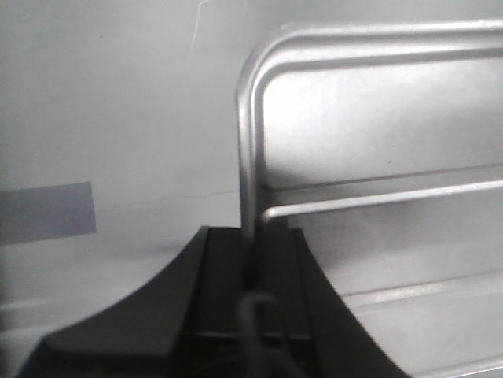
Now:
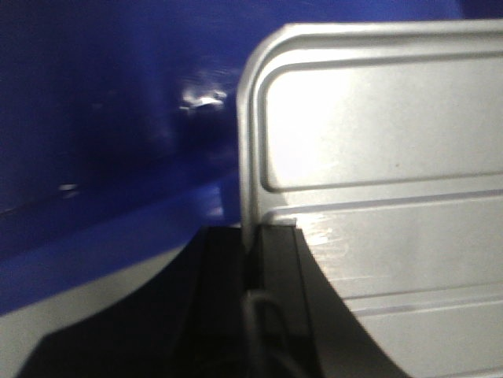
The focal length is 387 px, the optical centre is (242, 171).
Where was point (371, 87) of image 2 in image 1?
[355, 86]
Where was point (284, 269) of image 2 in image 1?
on the gripper
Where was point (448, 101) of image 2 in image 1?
[425, 99]
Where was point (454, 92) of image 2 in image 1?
[430, 91]
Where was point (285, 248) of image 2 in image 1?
on the gripper
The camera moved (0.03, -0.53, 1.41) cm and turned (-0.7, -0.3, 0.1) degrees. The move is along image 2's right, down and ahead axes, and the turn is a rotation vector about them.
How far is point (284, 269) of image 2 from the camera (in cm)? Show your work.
Match in image 1: it moves with the camera, so can't triangulate
Depth: about 9.1 cm
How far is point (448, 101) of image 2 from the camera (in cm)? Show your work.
Match in image 1: (425, 99)
Lens distortion: small
Corrected for the turn = (425, 99) rotated by (0.7, 0.3, -0.1) degrees = (428, 94)
Parallax in x = 428 - 448 = -20 px
Pixels from centre = 428 - 242 = 186 px
Depth = (focal length * move right - pixels from centre * move ahead) / parallax = (387 * 0.03 - 186 * 1.41) / (-20) = (11.61 - 262.26) / (-20) = -250.65 / (-20) = 12.5 cm
